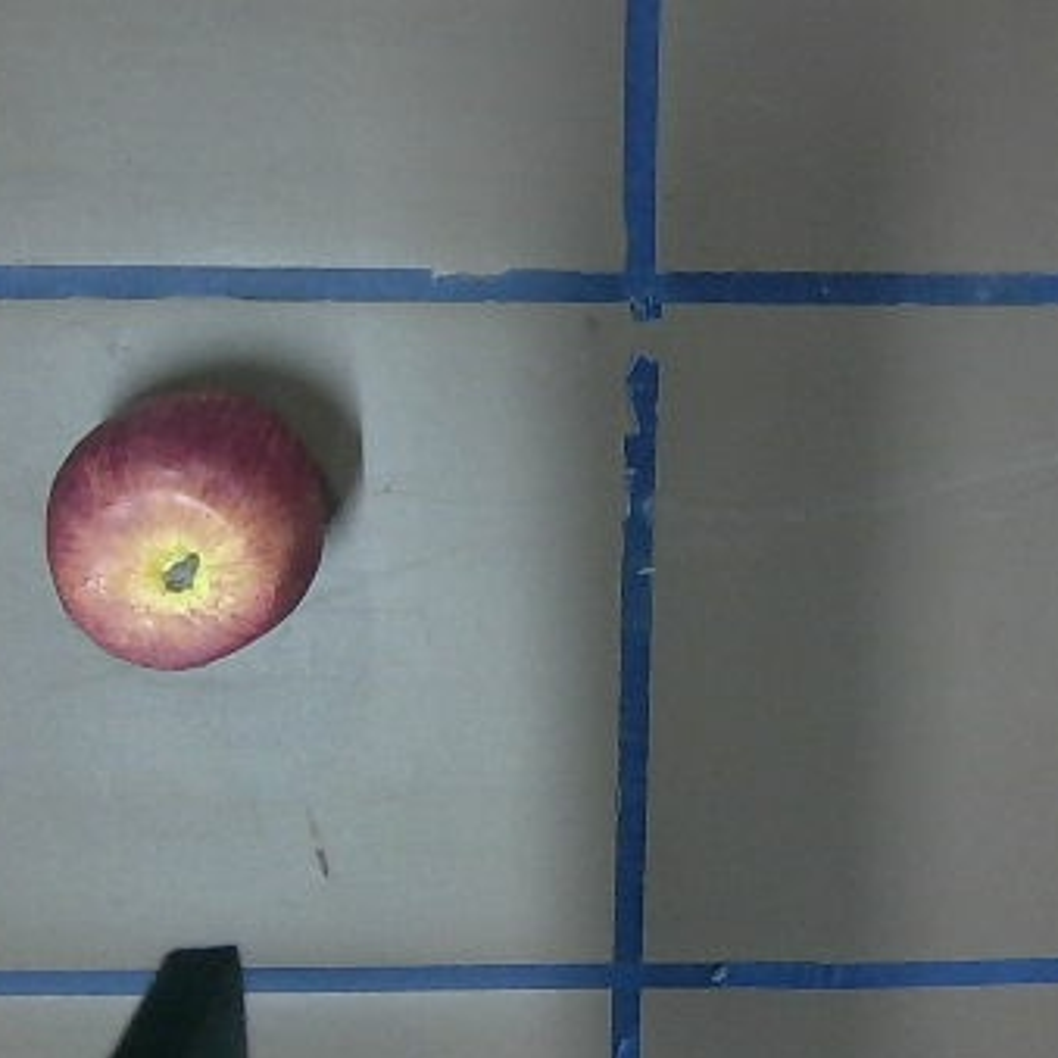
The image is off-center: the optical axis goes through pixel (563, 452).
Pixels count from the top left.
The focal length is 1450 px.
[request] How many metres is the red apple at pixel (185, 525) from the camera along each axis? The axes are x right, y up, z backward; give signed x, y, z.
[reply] [-0.100, -0.020, -0.383]
